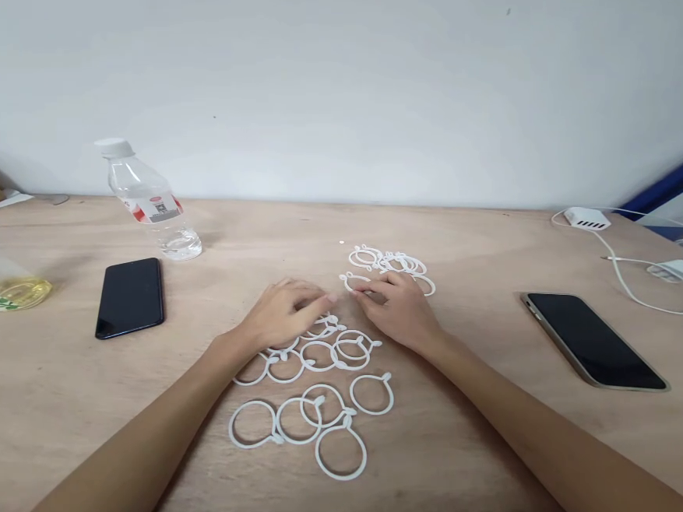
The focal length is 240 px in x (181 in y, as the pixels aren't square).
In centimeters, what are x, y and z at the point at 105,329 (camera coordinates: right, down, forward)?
(-47.1, 19.4, 41.0)

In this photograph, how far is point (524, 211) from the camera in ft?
2.097

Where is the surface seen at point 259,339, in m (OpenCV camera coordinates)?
(-0.084, 0.112, 0.233)

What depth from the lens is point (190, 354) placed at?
0.254 metres

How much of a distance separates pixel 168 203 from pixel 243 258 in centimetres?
15.5

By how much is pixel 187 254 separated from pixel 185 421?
0.313 m

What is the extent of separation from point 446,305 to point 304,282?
0.208m

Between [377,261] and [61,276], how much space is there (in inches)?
19.81

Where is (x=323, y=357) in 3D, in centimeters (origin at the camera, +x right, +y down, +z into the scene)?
(-2.2, 15.6, 27.8)

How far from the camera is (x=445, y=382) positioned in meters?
0.276

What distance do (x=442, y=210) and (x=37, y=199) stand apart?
0.973m

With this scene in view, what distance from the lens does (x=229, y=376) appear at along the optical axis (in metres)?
0.213

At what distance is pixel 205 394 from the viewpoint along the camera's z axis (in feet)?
0.624

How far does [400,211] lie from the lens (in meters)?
0.588

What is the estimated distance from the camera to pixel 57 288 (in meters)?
0.294

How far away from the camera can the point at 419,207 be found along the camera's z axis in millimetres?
609

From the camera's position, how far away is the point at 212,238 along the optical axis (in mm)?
429

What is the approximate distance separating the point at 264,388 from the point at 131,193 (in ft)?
1.096
